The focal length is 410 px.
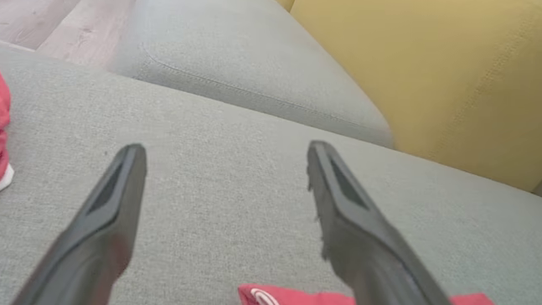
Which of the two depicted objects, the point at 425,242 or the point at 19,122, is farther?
the point at 425,242

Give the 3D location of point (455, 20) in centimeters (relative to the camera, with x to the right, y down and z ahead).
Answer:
(36.7, -26.4, 83.4)

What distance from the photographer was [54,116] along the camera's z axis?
0.345m

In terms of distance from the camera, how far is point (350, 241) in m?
0.083

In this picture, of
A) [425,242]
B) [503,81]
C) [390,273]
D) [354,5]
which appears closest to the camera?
[390,273]

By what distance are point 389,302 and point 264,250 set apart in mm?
255

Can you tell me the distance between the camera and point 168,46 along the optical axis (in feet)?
2.289

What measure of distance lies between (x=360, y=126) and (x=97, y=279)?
2.555 feet

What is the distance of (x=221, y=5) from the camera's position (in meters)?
1.013

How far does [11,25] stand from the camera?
1.212 metres

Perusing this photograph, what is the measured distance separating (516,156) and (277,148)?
606 mm

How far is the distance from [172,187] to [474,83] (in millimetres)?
651

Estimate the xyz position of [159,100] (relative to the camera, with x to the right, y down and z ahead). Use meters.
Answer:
(-0.124, -0.058, 0.448)

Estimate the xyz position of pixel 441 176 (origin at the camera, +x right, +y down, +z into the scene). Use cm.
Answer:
(22.8, 3.0, 59.3)

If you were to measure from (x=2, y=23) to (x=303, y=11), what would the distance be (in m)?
1.047

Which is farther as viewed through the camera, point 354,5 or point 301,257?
point 354,5

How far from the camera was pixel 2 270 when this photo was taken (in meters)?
0.222

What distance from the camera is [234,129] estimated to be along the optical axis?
0.461m

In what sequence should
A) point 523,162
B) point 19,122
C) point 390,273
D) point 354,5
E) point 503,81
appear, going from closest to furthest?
point 390,273 → point 19,122 → point 503,81 → point 523,162 → point 354,5

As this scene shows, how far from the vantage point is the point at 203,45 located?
725 mm

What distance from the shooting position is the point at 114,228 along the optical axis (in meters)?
0.079

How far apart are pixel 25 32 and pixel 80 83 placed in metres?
1.044

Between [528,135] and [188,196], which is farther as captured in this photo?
[528,135]
